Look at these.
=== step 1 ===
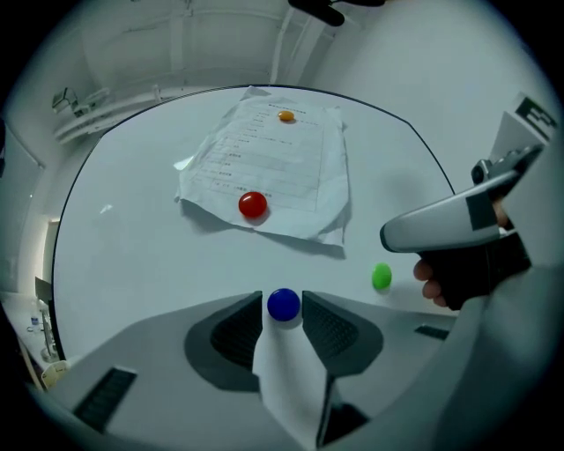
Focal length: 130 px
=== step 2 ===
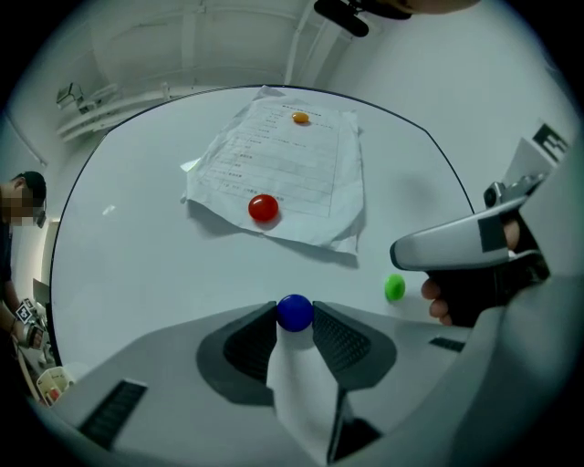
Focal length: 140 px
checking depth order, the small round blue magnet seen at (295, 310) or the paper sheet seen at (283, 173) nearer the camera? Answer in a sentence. Of the small round blue magnet seen at (295, 310) and the paper sheet seen at (283, 173), the one in front from the camera's view is the small round blue magnet.
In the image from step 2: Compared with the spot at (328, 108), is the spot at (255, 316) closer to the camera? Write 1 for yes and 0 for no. 1
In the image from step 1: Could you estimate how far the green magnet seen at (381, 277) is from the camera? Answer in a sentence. The camera is separated from the green magnet seen at (381, 277) by 12.2 cm.
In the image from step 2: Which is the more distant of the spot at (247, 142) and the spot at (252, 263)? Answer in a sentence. Out of the spot at (247, 142) and the spot at (252, 263), the one further from the camera is the spot at (247, 142).
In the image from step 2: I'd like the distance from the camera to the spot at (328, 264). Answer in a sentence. Relative to the camera, the spot at (328, 264) sits at a depth of 12.8 cm.
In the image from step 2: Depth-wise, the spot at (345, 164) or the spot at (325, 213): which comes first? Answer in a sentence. Of the spot at (345, 164) and the spot at (325, 213), nearest the camera position is the spot at (325, 213).
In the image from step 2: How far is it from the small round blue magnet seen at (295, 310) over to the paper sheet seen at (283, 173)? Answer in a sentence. The straight-line distance between the small round blue magnet seen at (295, 310) and the paper sheet seen at (283, 173) is 14.2 cm.
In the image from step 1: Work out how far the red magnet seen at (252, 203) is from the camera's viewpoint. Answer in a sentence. The camera's distance to the red magnet seen at (252, 203) comes out to 12.9 cm.
